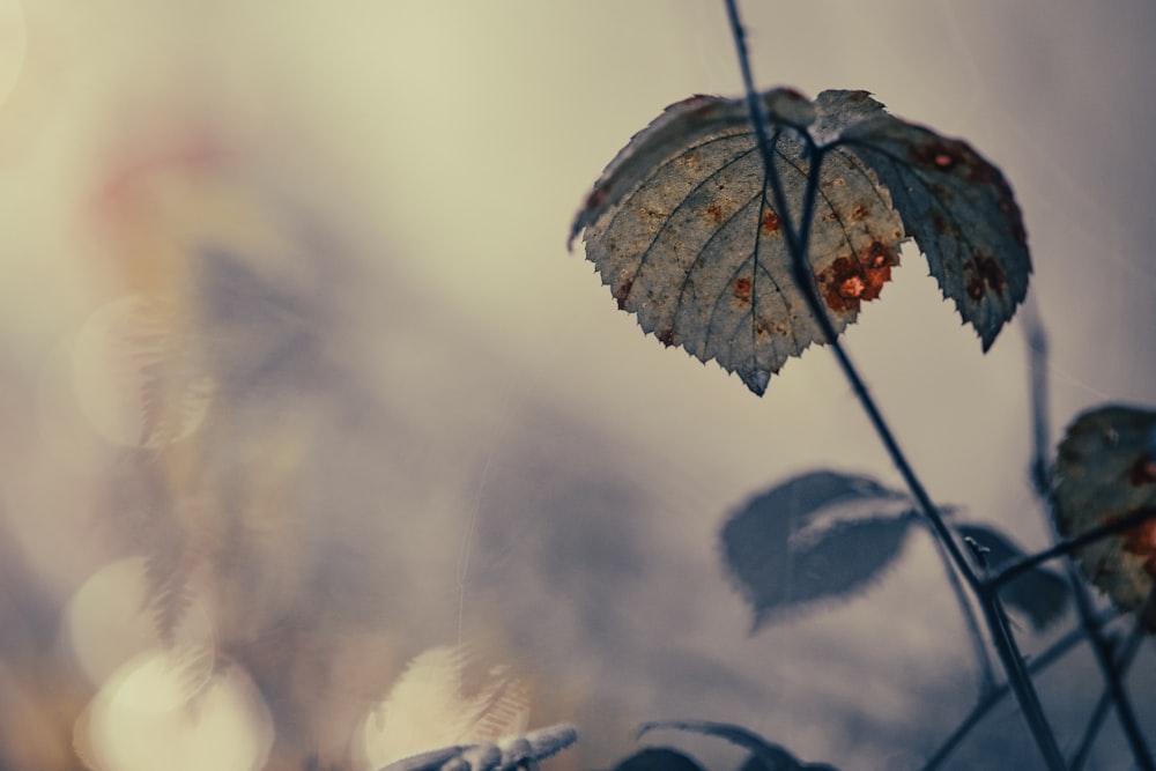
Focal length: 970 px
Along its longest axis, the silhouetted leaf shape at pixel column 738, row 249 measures 8 centimeters.
